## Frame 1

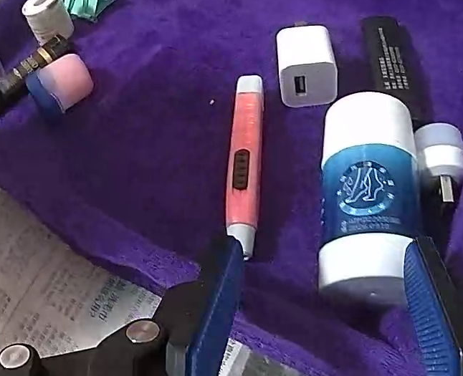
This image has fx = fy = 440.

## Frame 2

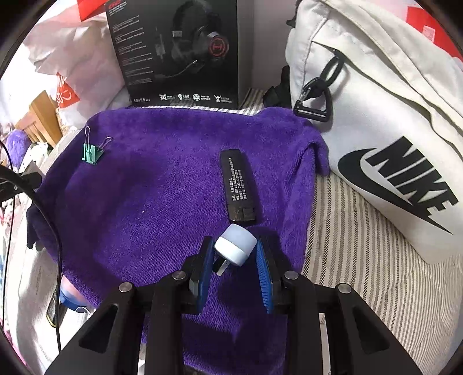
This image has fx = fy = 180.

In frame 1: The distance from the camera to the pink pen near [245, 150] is 17.8 cm.
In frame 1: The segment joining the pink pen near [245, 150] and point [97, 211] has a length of 6.4 cm.
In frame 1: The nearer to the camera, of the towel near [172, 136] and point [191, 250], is point [191, 250].
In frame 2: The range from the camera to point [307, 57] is 10.7 cm.
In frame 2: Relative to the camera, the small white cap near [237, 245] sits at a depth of 10.8 cm.
